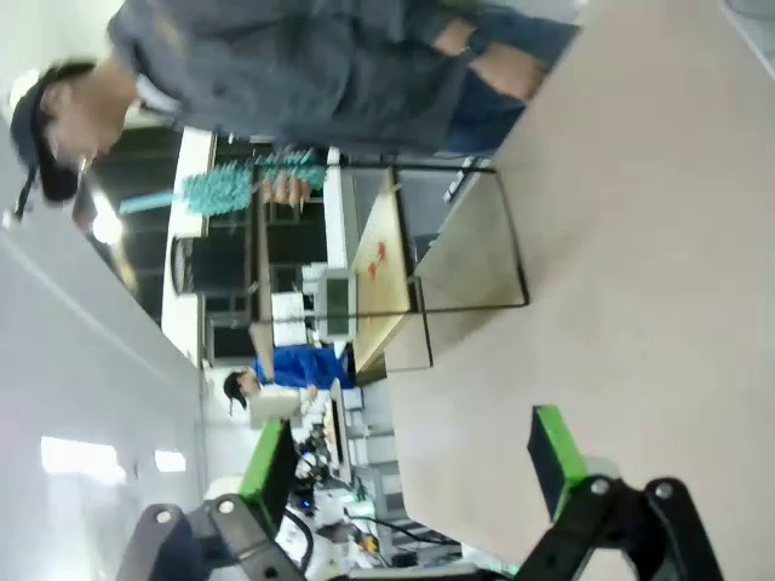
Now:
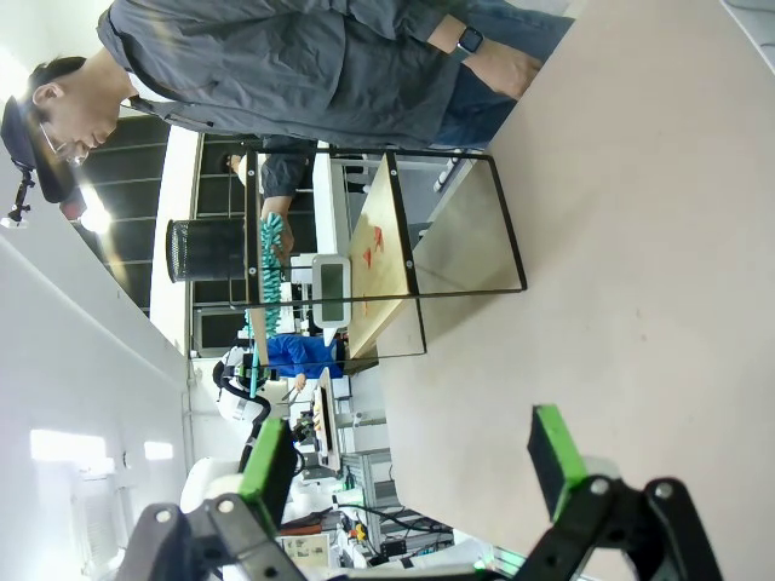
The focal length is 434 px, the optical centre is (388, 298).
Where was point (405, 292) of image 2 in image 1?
[405, 308]
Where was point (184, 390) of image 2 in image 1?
[196, 401]
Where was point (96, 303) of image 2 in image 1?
[107, 313]
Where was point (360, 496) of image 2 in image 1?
[371, 509]
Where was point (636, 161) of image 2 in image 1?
[637, 174]
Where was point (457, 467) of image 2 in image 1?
[462, 481]
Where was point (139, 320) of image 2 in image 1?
[151, 330]
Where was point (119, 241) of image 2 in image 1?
[131, 251]
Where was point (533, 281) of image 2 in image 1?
[536, 296]
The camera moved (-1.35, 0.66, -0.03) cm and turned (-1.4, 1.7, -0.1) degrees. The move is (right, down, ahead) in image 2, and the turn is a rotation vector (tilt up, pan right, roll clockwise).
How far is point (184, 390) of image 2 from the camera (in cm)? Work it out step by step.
Same point in image 1: (196, 401)
Lens distortion: too large to triangulate
Depth ≈ 488.9 cm
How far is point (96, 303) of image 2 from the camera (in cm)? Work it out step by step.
Same point in image 1: (107, 313)
Lens distortion: too large to triangulate
Depth ≈ 298.0 cm
